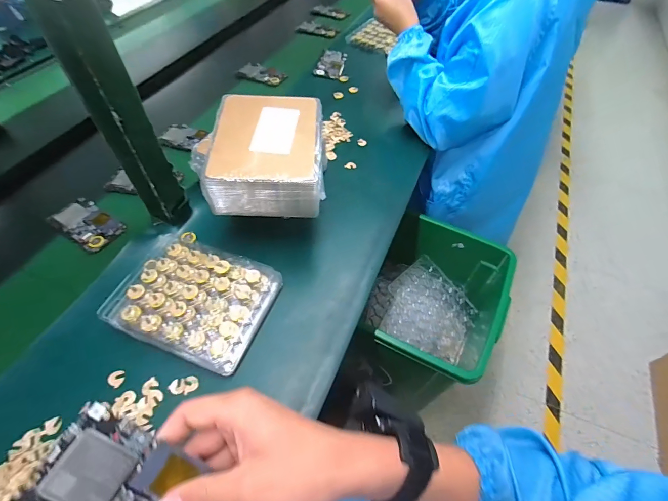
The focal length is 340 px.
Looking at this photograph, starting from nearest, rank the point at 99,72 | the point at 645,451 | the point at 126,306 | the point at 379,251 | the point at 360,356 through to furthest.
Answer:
the point at 99,72 → the point at 126,306 → the point at 379,251 → the point at 360,356 → the point at 645,451

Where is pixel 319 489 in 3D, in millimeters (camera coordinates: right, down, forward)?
(-10, 161, 230)

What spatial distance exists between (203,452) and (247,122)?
14.98 inches

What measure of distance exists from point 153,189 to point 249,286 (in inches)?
7.51

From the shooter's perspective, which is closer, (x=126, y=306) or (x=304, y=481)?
(x=304, y=481)

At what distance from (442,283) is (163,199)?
0.590 meters

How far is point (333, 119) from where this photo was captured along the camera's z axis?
72.9 centimetres

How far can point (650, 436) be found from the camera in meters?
1.051

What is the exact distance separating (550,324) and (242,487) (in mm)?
1341

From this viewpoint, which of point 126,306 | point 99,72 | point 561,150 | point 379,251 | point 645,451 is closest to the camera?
point 99,72

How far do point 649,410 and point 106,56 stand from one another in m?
1.605

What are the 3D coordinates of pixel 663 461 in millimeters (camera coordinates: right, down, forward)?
(940, 603, 978)

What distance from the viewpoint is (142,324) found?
0.417 meters

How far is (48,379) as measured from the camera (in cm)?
39.2

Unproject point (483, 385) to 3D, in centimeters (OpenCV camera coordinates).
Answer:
(48.6, 43.8, 111.3)

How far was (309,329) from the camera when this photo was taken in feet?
1.474

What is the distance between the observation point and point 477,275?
2.679 ft

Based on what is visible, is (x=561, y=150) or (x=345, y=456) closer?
(x=345, y=456)

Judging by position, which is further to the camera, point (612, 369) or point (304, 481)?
point (612, 369)

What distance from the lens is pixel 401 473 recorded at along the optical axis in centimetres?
25.3

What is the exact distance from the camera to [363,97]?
31.08 inches

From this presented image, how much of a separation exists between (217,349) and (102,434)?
6.67 inches

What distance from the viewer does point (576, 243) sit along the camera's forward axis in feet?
4.940
